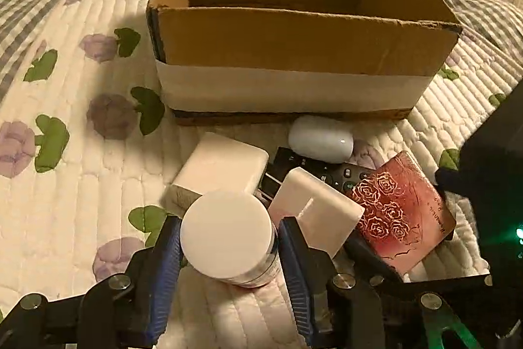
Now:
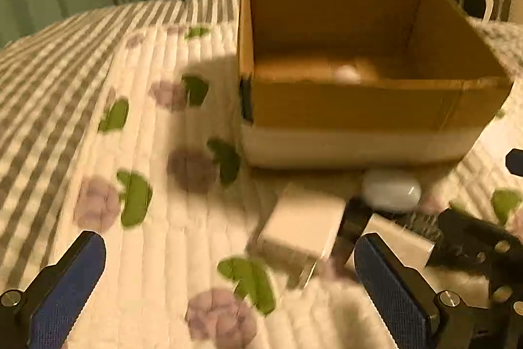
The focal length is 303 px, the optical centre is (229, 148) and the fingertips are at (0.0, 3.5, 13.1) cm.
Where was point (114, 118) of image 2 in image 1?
[41, 68]
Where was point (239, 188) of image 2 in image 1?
[160, 136]
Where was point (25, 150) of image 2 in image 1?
out of view
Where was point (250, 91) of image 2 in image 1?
[159, 21]
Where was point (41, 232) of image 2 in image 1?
out of view
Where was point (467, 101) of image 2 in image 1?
[407, 43]
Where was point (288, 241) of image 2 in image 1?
[202, 187]
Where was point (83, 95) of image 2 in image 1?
[15, 50]
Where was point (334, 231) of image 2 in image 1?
[256, 179]
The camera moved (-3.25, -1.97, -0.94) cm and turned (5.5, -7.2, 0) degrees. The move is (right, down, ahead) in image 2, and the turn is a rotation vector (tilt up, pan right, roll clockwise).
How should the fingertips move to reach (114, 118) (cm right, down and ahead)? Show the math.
Match in image 1: (41, 68)
Lens distortion: too large to triangulate
Depth by eye ≈ 25.9 cm
Right of the camera ≈ -10.4 cm
Down from the camera ≈ -2.7 cm
Offset = (right, down, depth) − fingertips = (-10.4, -2.7, 25.9) − (0.0, 3.5, 13.1) = (-10.4, -6.2, 12.8) cm
Would the fingertips close on that exact spot? no
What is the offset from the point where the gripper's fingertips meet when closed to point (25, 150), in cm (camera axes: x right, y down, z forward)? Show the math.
Match in image 1: out of view, so can't triangulate
Depth by eye ≈ 18.9 cm
Right of the camera ≈ -15.3 cm
Down from the camera ≈ 0.1 cm
Offset = (right, down, depth) − fingertips = (-15.3, 0.1, 18.9) − (0.0, 3.5, 13.1) = (-15.3, -3.4, 5.8) cm
Would the fingertips close on that exact spot? no
